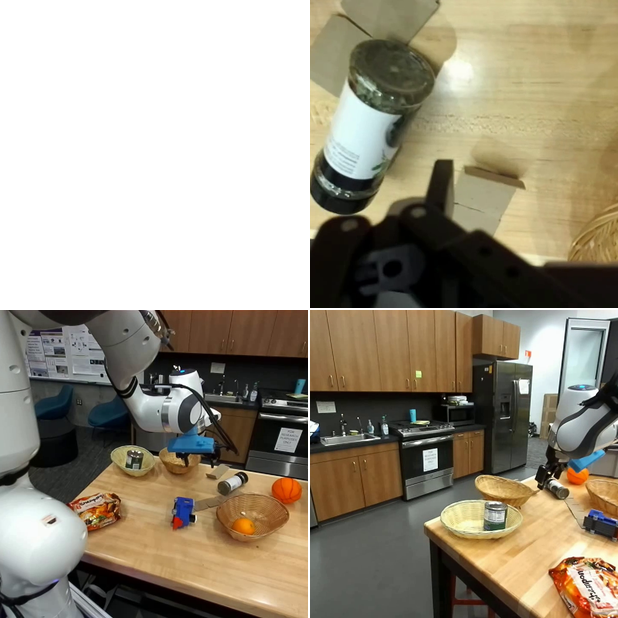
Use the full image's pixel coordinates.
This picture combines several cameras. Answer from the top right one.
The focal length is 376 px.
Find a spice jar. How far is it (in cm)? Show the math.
Location: (364, 128)
Opposite edges: (333, 115), (401, 138)
Size in the image = √((401 − 333)² + (138 − 115)²) = 72 px
True size ≈ 4.1 cm
Depth = focal length × true size / size in the image = 376 × 4.1 / 72 = 21.4 cm
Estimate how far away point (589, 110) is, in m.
0.236
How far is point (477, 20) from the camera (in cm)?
21.5
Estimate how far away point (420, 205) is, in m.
0.116
